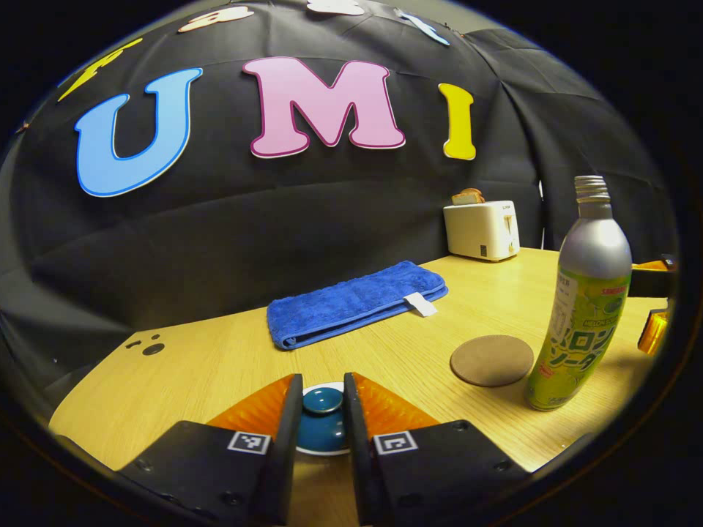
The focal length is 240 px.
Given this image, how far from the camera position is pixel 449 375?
0.197 meters

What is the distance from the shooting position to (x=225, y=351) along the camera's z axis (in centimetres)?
29.5

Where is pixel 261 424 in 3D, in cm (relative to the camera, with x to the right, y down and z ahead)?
(-3.6, 8.0, 7.3)

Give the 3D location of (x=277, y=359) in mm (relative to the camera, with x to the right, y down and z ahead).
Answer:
(-95, 143, 273)

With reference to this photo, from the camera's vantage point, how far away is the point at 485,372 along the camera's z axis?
7.22 inches

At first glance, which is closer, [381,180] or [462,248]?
[381,180]

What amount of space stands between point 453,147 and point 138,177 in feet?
2.540

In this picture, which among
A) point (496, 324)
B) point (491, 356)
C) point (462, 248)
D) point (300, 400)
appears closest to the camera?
point (300, 400)

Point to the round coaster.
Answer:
(491,360)

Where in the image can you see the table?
(207,374)

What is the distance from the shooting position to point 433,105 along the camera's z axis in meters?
0.496

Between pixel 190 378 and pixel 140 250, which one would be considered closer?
pixel 190 378

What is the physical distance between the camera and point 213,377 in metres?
0.225

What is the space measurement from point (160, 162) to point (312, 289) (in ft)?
1.449

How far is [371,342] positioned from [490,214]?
0.454m

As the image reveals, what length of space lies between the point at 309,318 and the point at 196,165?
37.3cm

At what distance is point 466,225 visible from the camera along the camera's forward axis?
562mm

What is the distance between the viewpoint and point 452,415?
0.141m

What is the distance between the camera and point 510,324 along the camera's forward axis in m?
0.259
